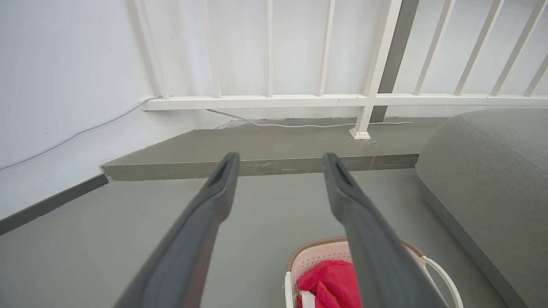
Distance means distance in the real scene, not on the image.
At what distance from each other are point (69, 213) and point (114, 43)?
1.834 feet

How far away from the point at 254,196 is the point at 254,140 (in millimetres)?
251

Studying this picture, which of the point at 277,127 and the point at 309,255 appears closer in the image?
the point at 309,255

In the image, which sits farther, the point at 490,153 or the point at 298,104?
the point at 298,104

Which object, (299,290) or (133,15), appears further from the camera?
(133,15)

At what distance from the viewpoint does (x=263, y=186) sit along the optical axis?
2.501ft

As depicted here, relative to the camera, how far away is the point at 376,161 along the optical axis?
811 mm

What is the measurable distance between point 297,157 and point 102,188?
0.717 metres

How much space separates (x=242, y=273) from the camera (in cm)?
51.6

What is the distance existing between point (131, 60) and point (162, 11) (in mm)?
192

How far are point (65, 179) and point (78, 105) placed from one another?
26.1 cm

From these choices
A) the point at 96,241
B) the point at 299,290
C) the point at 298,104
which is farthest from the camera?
the point at 298,104

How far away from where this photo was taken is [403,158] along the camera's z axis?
819mm

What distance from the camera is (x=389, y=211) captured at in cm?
67.1

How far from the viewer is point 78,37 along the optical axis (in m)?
0.547

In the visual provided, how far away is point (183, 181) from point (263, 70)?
585 millimetres

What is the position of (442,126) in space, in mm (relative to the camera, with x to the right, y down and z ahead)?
(480, -57, 580)

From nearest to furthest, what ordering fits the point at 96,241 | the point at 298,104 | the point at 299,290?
1. the point at 299,290
2. the point at 96,241
3. the point at 298,104

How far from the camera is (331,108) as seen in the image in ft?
3.472

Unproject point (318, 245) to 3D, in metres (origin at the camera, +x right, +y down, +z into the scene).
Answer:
(0.094, 0.205, 0.435)

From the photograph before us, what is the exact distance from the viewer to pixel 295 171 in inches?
31.80

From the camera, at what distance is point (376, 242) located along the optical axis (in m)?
0.065

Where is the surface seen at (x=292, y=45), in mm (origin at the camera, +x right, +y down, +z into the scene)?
(84, -441, 907)
